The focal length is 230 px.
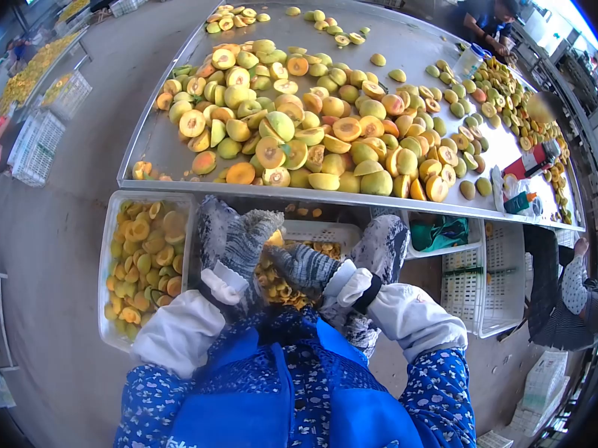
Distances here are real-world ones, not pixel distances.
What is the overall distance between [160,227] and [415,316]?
27.83 inches

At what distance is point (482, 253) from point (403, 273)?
0.361 metres

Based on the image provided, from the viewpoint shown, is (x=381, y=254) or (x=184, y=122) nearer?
(x=381, y=254)

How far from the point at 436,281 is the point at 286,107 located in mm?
939

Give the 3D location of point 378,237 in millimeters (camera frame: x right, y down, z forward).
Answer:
(155, 27, 427)

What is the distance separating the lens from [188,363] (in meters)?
0.262

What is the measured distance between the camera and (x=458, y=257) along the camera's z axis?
0.807 metres

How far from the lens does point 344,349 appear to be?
0.277 meters

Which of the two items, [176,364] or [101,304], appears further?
[101,304]

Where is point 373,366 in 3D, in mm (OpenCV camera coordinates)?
(310, 586, 779)

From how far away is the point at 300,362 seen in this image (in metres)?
0.283

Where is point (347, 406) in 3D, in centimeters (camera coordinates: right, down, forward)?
(4.6, 16.8, 15.8)

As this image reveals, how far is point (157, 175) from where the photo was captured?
1.650 ft

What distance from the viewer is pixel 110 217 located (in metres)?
0.624

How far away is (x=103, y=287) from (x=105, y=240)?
0.557 ft

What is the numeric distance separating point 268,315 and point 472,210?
1.885ft

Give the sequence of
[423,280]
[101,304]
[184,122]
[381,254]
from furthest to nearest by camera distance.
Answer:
1. [423,280]
2. [101,304]
3. [184,122]
4. [381,254]

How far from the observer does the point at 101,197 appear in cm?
104.0

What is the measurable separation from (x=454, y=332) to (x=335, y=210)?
71.7cm

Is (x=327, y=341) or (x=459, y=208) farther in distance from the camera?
(x=459, y=208)

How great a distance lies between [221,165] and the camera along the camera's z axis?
0.512 m

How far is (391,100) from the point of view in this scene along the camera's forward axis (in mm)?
501

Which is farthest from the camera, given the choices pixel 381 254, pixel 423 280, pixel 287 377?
pixel 423 280
